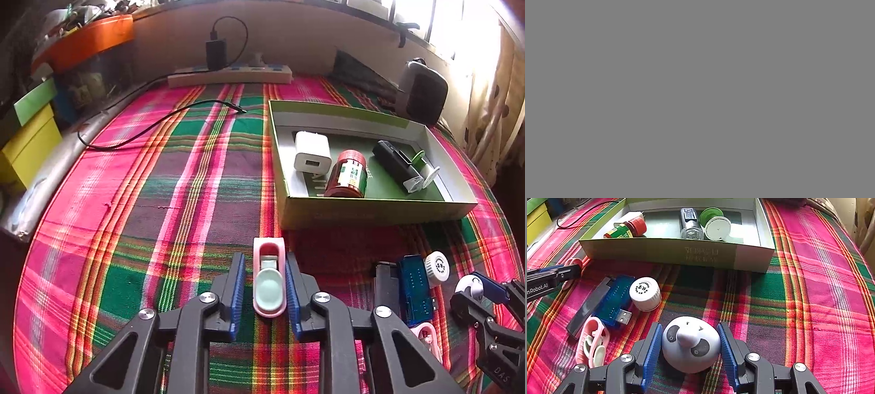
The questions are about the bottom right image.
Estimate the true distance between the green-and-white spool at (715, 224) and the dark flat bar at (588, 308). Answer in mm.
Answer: 168 mm
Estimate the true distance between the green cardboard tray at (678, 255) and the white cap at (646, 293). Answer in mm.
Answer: 57 mm
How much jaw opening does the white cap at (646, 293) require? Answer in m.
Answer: 0.026 m
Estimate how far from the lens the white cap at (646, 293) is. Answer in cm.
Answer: 13.5 cm
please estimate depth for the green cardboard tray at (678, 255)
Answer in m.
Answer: 0.168 m
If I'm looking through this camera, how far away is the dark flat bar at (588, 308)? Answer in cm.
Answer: 14.1 cm
